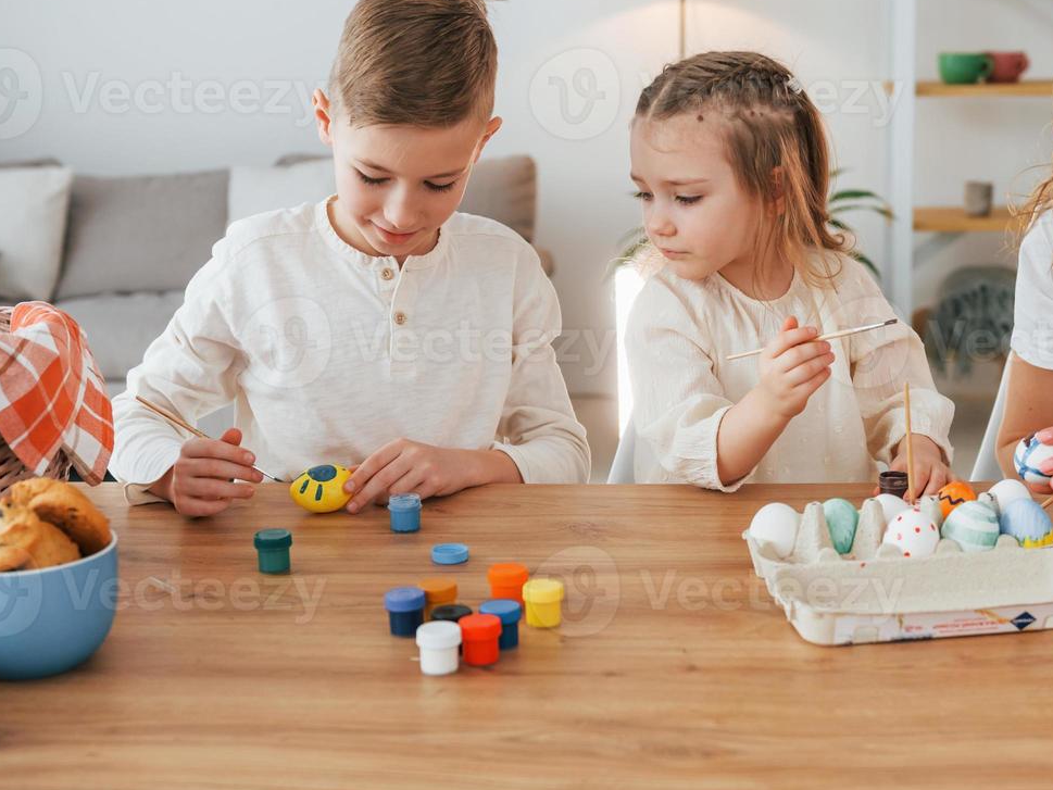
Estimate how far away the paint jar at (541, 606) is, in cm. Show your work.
Edge pixels: (543, 577), (543, 629)
True size ≈ 4.2 cm
Size in the image = 629 − 577 = 52 px
Focal length ≈ 1350 px
Distance from the camera = focal length × true size / size in the image = 1350 × 4.2 / 52 = 109.0 cm
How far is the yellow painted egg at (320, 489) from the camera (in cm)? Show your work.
Edge pixels: (289, 492), (349, 492)
True size ≈ 6.1 cm
Size in the image = 349 − 289 = 60 px
Distance from the camera = focal length × true size / size in the image = 1350 × 6.1 / 60 = 137.2 cm
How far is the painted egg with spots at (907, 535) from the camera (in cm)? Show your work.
Edge pixels: (882, 537), (940, 537)
True size ≈ 4.9 cm
Size in the image = 940 − 882 = 58 px
Distance from the camera = focal length × true size / size in the image = 1350 × 4.9 / 58 = 114.1 cm
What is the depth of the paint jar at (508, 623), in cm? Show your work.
Edge pixels: (503, 598), (503, 650)
True size ≈ 4.1 cm
Size in the image = 650 − 598 = 52 px
Distance from the camera = focal length × true size / size in the image = 1350 × 4.1 / 52 = 106.4 cm
